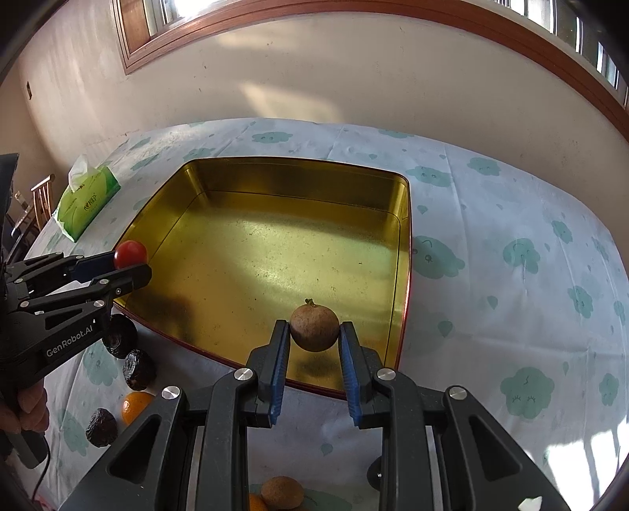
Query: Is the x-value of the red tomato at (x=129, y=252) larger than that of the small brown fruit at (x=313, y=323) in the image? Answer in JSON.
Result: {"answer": "no"}
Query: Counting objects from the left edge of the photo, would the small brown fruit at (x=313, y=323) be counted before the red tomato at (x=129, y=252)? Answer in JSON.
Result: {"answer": "no"}
